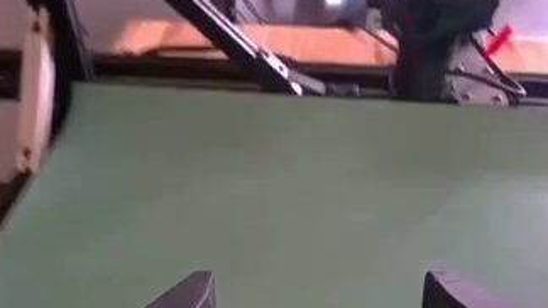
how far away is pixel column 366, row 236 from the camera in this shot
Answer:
44 centimeters or so.
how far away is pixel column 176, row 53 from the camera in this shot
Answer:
63 centimeters or so.
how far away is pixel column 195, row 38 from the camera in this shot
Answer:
65 centimeters or so.
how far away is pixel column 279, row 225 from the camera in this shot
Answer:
45 centimeters or so.
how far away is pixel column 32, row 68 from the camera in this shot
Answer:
52 centimeters or so.
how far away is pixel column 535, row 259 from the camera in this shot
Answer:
42 centimeters or so.
